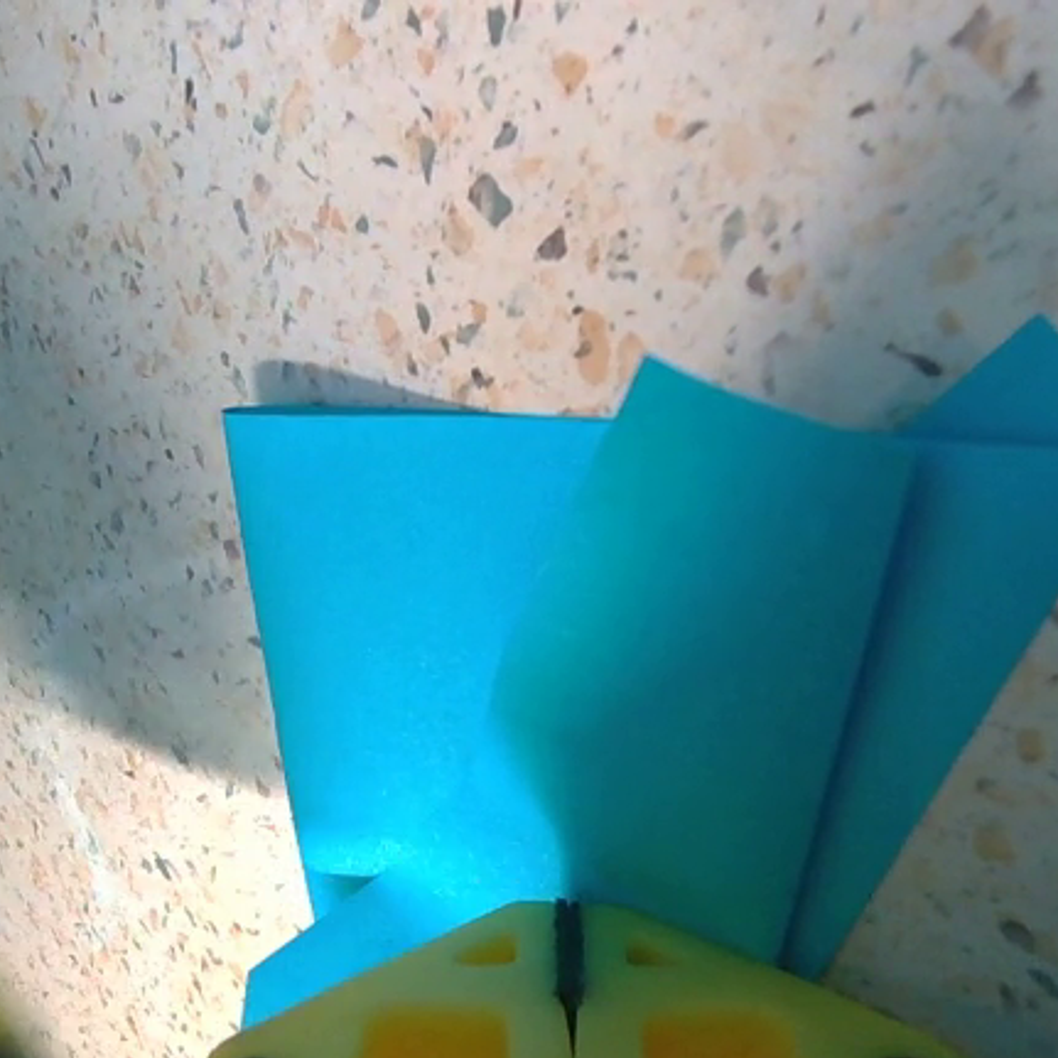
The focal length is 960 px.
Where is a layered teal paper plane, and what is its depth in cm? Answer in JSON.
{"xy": [666, 661], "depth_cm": 7.6}
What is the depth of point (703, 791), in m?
0.077
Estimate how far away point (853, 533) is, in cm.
6.4
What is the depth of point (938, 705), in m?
0.064
